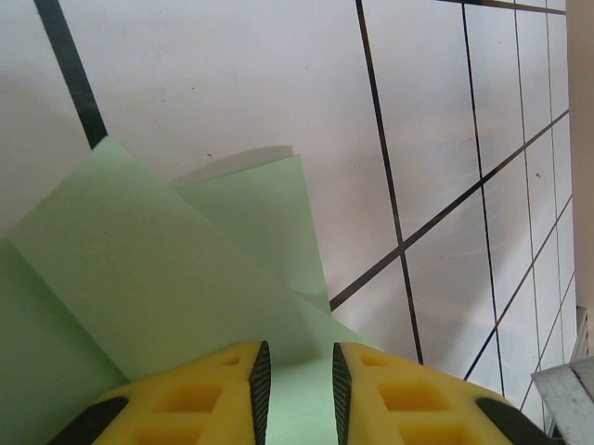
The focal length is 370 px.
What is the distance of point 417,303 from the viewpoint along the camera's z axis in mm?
165

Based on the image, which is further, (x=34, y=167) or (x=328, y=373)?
(x=328, y=373)

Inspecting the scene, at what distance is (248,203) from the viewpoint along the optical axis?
9.7 cm

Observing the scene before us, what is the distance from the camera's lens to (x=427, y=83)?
0.547 feet

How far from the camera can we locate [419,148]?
6.43 inches

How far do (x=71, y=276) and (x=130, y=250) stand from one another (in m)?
0.011

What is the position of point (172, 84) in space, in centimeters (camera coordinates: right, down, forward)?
(-2.7, -3.1, 8.1)

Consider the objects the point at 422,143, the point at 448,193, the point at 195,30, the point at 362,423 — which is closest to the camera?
the point at 362,423

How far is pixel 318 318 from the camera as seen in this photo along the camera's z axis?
0.112 meters

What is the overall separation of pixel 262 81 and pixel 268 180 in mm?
27

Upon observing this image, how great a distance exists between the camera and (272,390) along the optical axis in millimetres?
103

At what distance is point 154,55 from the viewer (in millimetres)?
78

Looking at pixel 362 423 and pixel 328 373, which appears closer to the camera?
pixel 362 423

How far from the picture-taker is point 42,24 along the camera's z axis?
0.064 meters

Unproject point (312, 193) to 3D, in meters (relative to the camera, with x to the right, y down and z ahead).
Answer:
(0.005, -0.010, 0.114)

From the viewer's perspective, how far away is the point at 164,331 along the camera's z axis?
0.263 ft

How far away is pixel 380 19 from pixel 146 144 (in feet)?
0.352

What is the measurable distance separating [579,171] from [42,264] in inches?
23.74

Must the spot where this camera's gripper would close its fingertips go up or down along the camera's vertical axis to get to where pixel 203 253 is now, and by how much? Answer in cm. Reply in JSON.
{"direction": "up", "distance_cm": 2.7}

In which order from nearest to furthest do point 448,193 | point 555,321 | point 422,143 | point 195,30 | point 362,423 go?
point 362,423 → point 195,30 → point 422,143 → point 448,193 → point 555,321

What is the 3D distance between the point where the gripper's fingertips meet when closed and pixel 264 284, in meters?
0.021

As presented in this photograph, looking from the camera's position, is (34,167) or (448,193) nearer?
(34,167)

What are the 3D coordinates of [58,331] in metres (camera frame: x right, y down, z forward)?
(-0.044, 0.020, 0.067)

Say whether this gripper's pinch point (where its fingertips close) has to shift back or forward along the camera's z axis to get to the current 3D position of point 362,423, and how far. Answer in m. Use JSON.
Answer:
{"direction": "back", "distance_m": 0.034}

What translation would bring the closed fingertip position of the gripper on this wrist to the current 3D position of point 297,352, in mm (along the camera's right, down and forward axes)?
(-1, 3, 14)

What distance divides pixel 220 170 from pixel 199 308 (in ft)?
0.110
